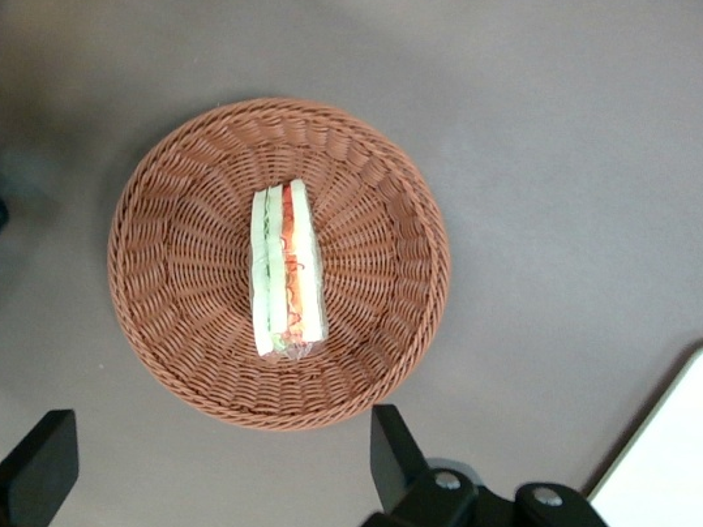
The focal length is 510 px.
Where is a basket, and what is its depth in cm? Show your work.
Position in the image: (399, 195)
Edges: (107, 264), (449, 264)
Span in the image = 449 - 107 = 342 px
Actual span ≈ 29.2 cm
Depth = focal length * actual span / span in the image = 510 * 29.2 / 342 = 43.5 cm
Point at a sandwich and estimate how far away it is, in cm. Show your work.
Position in the image: (288, 271)
Edges: (250, 272), (321, 266)
Span in the image = sqrt((321 - 250)^2 + (272 - 266)^2) = 71 px
Actual span ≈ 5.5 cm
Depth = focal length * actual span / span in the image = 510 * 5.5 / 71 = 39.5 cm
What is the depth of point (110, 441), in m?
0.534
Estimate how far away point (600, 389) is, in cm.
49.9
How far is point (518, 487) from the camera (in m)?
0.524
